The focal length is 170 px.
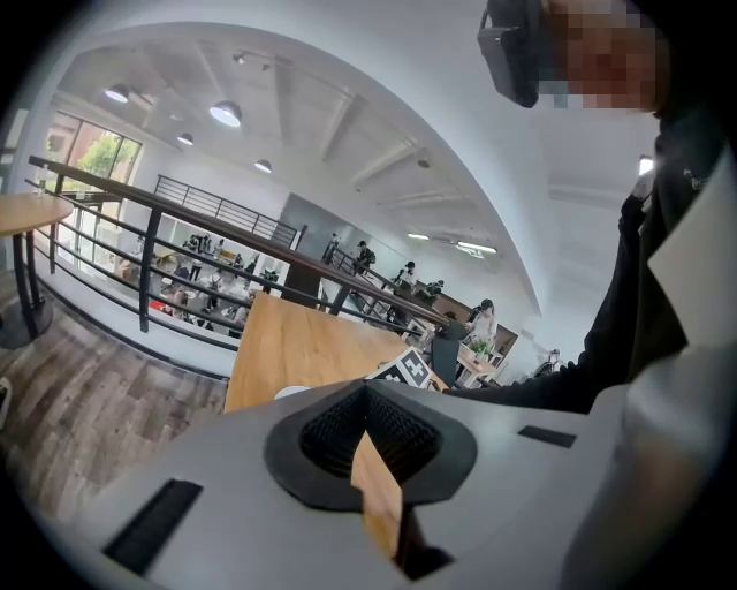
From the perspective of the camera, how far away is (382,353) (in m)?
0.86

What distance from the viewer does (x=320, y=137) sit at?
364.6cm

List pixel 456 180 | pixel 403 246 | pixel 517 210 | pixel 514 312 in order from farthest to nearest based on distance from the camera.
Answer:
pixel 403 246, pixel 514 312, pixel 517 210, pixel 456 180

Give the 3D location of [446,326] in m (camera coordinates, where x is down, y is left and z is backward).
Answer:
(0.258, -0.700, -1.453)

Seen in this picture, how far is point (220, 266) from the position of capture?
0.80 metres

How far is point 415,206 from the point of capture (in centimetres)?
509.1

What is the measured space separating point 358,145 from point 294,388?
512.5 cm

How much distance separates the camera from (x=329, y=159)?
4.75 m

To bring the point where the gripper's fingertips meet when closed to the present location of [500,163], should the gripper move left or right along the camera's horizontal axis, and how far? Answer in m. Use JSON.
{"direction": "right", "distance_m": 1.227}

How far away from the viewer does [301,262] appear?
925 mm

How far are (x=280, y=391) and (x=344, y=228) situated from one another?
6.87 metres

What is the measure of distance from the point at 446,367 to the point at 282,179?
6.72 m

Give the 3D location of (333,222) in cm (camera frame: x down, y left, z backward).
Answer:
(-285.1, 127.1, -633.3)

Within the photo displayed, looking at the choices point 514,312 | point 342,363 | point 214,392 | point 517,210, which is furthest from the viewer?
point 514,312

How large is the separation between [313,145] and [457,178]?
16.894ft

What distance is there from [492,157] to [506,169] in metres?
0.27

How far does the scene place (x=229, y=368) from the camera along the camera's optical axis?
932 millimetres

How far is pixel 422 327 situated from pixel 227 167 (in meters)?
7.37

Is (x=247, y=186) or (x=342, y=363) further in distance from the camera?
(x=247, y=186)

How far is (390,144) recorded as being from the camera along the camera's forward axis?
309.0 cm

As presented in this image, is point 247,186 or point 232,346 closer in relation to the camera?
point 232,346

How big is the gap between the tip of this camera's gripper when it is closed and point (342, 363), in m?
0.56

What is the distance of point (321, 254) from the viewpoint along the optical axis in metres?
6.68

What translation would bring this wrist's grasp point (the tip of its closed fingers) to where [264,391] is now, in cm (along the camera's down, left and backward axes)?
(17.3, 25.4, -24.7)

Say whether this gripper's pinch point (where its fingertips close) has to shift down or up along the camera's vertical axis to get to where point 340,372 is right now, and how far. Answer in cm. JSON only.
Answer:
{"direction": "down", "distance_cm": 20.7}

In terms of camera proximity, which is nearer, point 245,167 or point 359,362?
point 359,362

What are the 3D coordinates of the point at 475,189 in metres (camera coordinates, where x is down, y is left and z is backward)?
(-0.885, -0.887, -1.168)
